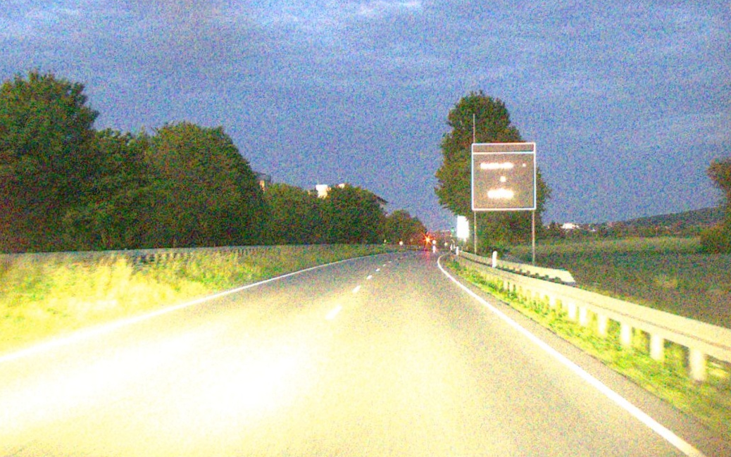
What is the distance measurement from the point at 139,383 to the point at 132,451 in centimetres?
397

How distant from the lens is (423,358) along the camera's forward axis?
14901 millimetres

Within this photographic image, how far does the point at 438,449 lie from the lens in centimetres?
846

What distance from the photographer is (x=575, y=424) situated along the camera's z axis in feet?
31.4

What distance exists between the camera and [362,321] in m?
21.4

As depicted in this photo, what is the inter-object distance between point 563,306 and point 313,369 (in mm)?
11067

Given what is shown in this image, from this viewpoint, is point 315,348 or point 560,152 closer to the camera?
point 315,348

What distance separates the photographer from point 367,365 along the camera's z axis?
1413cm

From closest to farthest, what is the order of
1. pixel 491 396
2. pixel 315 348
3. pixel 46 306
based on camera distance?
1. pixel 491 396
2. pixel 315 348
3. pixel 46 306

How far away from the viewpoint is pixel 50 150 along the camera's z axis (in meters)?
56.9

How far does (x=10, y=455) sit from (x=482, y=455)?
334 cm

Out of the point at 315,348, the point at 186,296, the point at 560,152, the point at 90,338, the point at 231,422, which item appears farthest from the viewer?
the point at 560,152

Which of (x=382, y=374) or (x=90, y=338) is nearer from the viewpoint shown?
(x=382, y=374)

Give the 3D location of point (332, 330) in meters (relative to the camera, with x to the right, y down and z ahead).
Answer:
(-0.56, 1.66, 19.43)

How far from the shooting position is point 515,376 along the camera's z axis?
12.9 m

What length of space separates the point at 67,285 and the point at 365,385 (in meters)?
12.7

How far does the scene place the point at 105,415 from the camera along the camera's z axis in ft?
33.0

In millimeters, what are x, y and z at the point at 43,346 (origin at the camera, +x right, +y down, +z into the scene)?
(-4490, 1580, 16166)

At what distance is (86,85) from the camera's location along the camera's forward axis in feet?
226

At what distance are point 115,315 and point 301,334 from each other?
5116 millimetres

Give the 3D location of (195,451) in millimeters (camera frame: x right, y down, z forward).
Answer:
(-1234, 1539, 8330)

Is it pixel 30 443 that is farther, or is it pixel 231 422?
pixel 231 422

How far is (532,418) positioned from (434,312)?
1448cm
